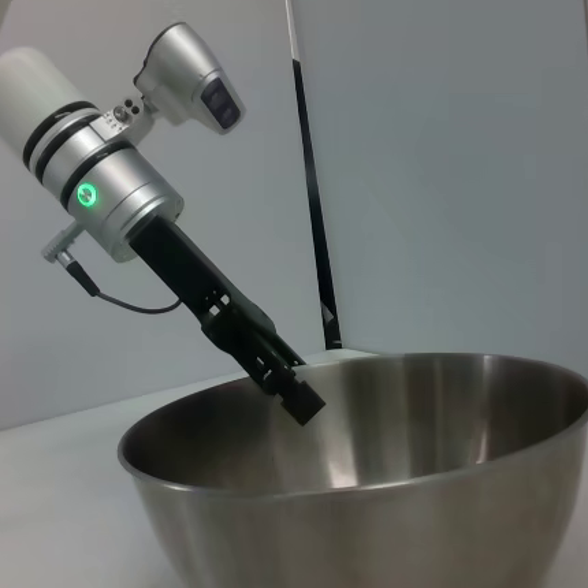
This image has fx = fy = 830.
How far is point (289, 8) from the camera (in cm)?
95.1
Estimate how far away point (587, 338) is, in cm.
68.0
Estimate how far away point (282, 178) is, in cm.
96.3
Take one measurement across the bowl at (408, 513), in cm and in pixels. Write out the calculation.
Physical size ≈ 17.1 cm
Opposite edges: (141, 495), (576, 495)
Size in pixels = 576 - 141 = 435 px
